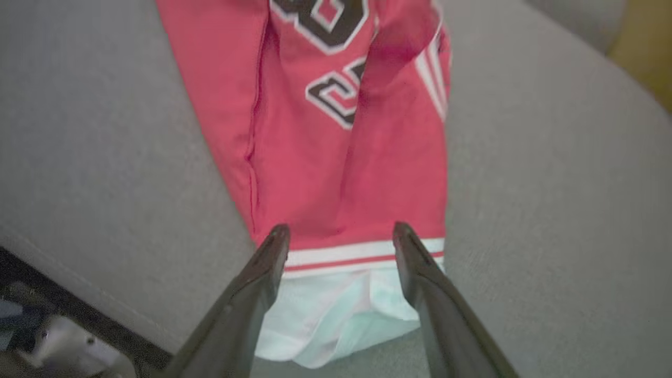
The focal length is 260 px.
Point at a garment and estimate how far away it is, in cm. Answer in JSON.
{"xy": [315, 173], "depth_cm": 16.5}
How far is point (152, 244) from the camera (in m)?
0.174
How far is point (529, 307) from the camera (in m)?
0.195
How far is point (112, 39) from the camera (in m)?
0.188
